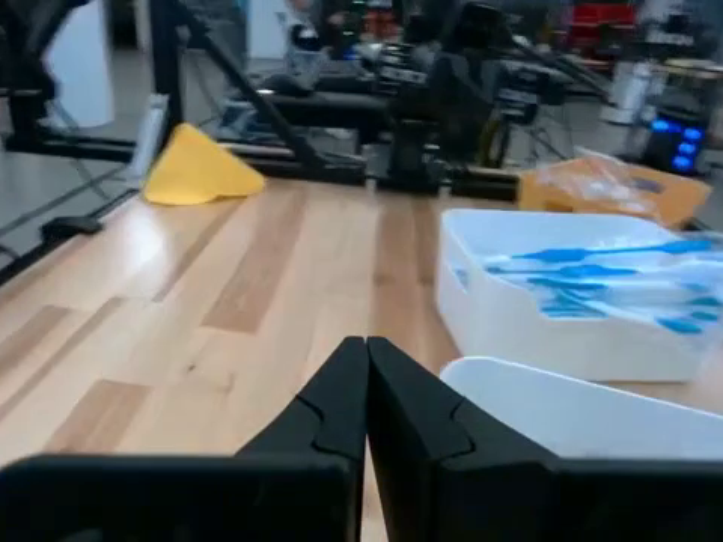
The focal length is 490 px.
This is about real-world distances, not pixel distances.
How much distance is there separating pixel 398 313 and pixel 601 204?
9.17 inches

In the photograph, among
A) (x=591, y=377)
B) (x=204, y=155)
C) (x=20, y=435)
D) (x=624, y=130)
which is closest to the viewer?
(x=20, y=435)

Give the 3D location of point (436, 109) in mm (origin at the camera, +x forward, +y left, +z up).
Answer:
(509, -75, 165)

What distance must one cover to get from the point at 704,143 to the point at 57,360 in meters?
5.990

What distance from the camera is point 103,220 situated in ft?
1.769

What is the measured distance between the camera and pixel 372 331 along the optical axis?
40.0cm

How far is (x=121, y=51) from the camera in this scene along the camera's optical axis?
402.4cm

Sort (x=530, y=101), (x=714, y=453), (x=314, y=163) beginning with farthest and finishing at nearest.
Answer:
(x=314, y=163) → (x=530, y=101) → (x=714, y=453)

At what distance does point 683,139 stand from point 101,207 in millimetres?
5739

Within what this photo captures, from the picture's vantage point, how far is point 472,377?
241 millimetres

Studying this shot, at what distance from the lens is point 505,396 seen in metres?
0.244

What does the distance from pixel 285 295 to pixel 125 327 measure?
0.136 metres

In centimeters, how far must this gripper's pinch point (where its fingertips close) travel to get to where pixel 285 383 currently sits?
23.5

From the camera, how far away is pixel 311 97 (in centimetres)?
104.2

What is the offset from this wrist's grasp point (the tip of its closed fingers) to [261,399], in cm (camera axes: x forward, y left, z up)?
(20.5, 6.7, -6.5)

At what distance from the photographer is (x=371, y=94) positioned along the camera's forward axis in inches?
44.97

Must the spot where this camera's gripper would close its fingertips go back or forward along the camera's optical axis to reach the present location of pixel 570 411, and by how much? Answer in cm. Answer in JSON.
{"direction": "forward", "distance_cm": 12.9}

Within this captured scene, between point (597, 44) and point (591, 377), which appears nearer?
point (591, 377)

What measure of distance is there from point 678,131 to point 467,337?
5.716 m

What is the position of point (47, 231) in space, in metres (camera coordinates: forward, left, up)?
(0.497, 0.338, 0.043)

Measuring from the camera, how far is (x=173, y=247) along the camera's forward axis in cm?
49.5

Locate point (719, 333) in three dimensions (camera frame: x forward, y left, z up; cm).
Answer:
(34.8, -24.0, -4.2)

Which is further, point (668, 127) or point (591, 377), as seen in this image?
point (668, 127)

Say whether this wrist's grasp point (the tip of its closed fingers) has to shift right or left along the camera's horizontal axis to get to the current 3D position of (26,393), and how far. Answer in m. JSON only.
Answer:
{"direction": "left", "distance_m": 0.214}

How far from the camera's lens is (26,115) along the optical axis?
0.716 m

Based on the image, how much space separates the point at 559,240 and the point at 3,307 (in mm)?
475

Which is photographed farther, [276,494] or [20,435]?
[20,435]
